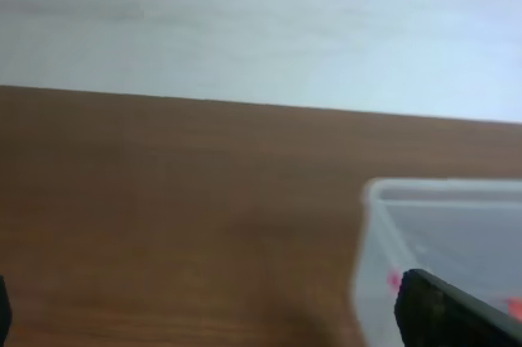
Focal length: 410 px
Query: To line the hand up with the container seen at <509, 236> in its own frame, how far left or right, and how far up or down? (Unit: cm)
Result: Right by 22.1 cm and down by 11.4 cm.
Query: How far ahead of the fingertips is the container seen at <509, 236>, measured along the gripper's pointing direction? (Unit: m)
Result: 0.166 m.
